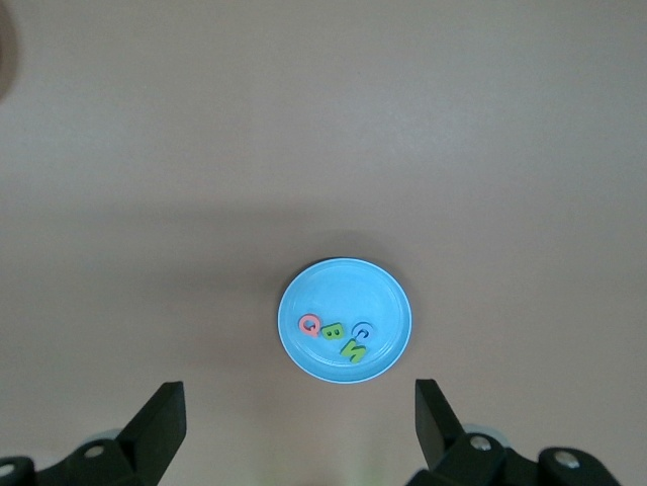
Distance from the blue plate at (334, 290) to point (596, 442), in inches? -> 19.7 inches.
How far away from the viewer does the blue plate at (334, 290) sit, in inches? -> 23.3 inches.
how far between point (256, 196) and point (334, 16)
Report lengths in inches. -> 10.4 inches.
Can you tell how far point (596, 442) is from the camera, in inches? -> 24.9 inches.
Which of these two is further from the camera: point (256, 196), point (58, 409)? -> Point (58, 409).
